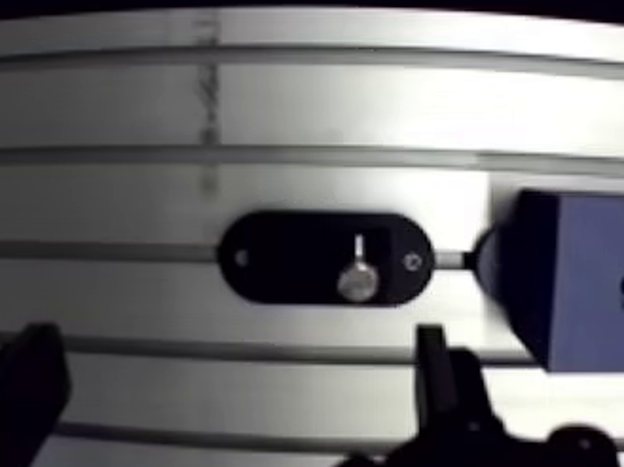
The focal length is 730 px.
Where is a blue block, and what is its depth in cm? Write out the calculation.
Location: (605, 255)
Opposite edges: (596, 371), (606, 197)
Span in pixels = sqrt((606 - 596)**2 + (371 - 197)**2) = 174 px
Actual span ~ 7.3 cm
Depth = focal length * actual span / span in pixels = 730 * 7.3 / 174 = 30.6 cm
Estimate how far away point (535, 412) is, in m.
0.372
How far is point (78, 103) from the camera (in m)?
0.347
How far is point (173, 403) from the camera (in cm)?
37.0
